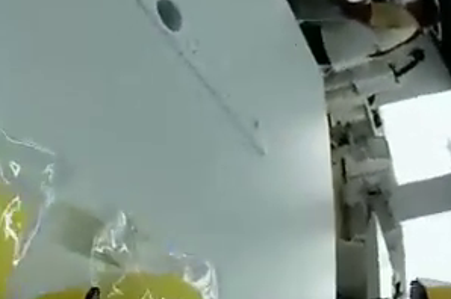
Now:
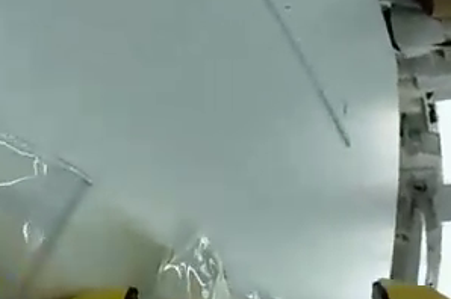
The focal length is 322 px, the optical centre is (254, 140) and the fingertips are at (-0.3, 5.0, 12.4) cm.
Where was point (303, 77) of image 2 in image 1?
[216, 109]
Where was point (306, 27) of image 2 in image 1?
[217, 65]
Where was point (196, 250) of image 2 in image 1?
[119, 220]
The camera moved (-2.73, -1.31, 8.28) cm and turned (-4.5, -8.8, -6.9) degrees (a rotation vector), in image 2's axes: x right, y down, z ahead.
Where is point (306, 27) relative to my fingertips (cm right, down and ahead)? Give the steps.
Same point in image 1: (217, 65)
Lens distortion: too large to triangulate
Estimated depth ≈ 30.6 cm
Right of the camera ≈ 5.2 cm
Down from the camera ≈ -11.3 cm
Offset = (right, down, depth) - fingertips = (5.2, -11.3, 30.6) - (-0.3, 5.0, 12.4) = (5.5, -16.3, 18.2) cm
Between the fingers? no
